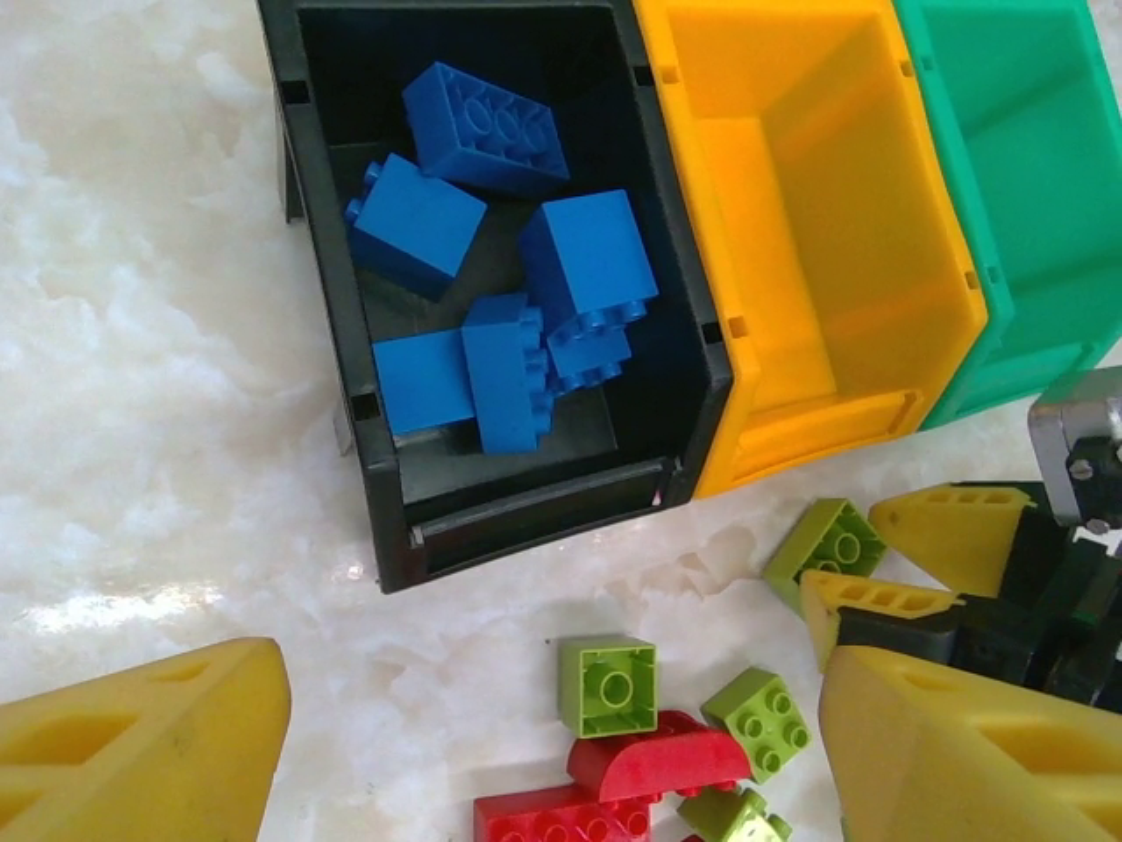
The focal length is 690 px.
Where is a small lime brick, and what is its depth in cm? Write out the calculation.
Pixel: (609, 674)
Endpoints: (608, 637), (608, 735)
Size in the image = 735 − 637 = 98 px
Real size ≈ 3.5 cm
Distance from the camera = focal length × real size ÷ size in the image = 690 × 3.5 ÷ 98 = 24.6 cm
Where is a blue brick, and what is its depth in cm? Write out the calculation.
Pixel: (481, 135)
Endpoints: (473, 184), (497, 89)
Size in the image = √((497 − 473)² + (184 − 89)²) = 98 px
Real size ≈ 3.5 cm
Distance from the camera = focal length × real size ÷ size in the image = 690 × 3.5 ÷ 98 = 24.6 cm
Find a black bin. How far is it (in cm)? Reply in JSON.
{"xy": [376, 42], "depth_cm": 21.2}
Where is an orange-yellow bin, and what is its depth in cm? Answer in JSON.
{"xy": [838, 267], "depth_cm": 31.2}
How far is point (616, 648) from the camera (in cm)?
25.7
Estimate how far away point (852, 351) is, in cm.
31.6
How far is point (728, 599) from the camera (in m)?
0.302
